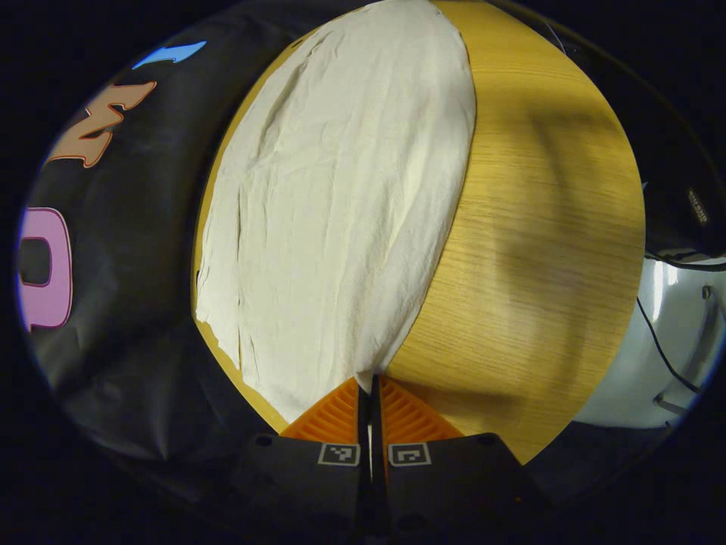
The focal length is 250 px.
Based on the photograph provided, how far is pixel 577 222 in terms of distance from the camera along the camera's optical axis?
0.063 m

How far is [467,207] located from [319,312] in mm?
119

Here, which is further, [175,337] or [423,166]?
[175,337]

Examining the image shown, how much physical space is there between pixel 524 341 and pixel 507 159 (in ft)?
0.289

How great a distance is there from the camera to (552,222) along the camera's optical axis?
0.233ft

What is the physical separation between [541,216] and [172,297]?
75.4cm

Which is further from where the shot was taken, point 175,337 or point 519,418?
point 175,337

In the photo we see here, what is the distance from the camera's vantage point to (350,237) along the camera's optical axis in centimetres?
13.9

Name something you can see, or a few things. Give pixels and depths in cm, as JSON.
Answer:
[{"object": "yellow wooden worktop", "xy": [542, 226], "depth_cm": 7.4}]

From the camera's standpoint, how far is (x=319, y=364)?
0.163 m

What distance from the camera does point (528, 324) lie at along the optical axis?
78 millimetres

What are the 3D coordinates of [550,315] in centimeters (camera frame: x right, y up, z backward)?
(7.3, -1.9, -7.2)

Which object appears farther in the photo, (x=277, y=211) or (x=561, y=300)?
(x=277, y=211)

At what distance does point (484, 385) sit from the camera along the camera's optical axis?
0.089 meters

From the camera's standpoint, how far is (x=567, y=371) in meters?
0.064

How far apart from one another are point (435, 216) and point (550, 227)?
51 mm

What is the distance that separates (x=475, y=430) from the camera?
8.8 centimetres

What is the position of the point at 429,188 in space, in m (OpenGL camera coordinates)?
(0.030, 0.045, -0.103)
